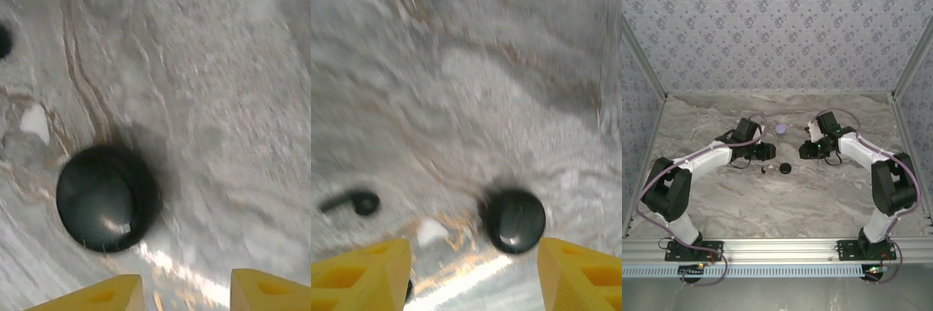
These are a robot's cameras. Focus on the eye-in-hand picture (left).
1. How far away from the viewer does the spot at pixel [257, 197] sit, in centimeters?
16.1 cm
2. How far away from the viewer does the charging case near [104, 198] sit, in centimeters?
17.5 cm
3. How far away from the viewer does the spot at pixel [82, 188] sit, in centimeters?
18.0 cm
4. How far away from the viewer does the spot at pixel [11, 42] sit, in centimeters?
22.0 cm
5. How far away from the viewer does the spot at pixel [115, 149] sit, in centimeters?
17.8 cm
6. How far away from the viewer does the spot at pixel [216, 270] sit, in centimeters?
17.4 cm
